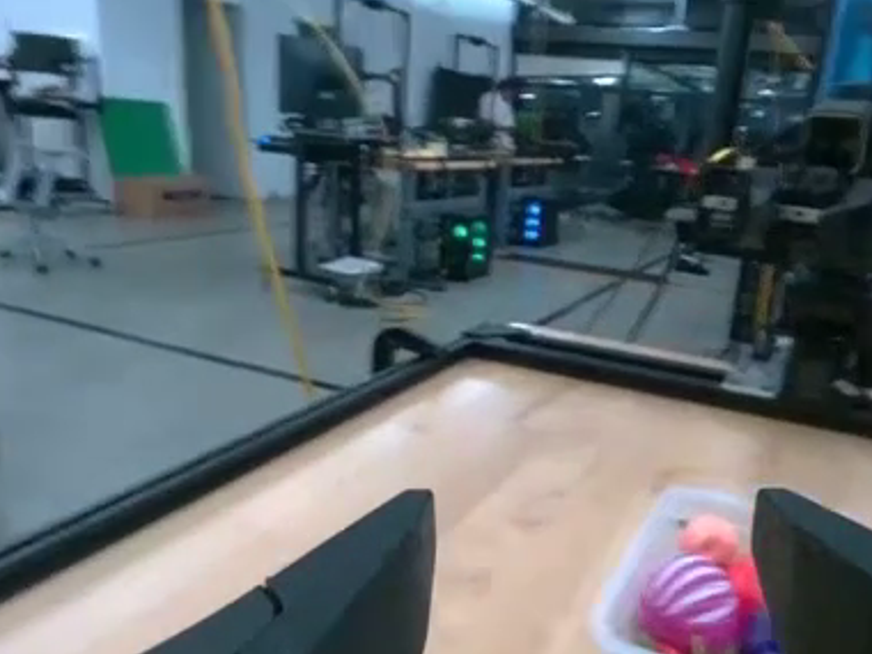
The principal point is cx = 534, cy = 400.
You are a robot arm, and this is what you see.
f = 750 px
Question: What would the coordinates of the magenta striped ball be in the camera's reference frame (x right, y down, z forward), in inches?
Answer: (2.9, 3.6, 13.7)

